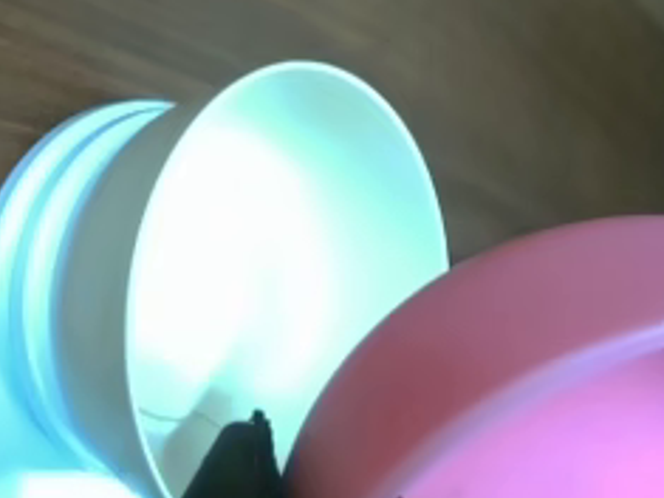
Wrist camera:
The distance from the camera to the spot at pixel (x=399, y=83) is 53.0 cm.
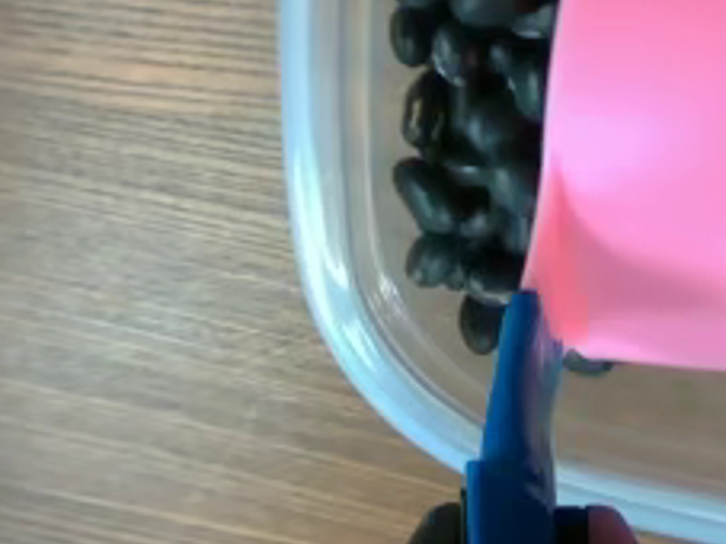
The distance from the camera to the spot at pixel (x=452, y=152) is 14.8 cm.
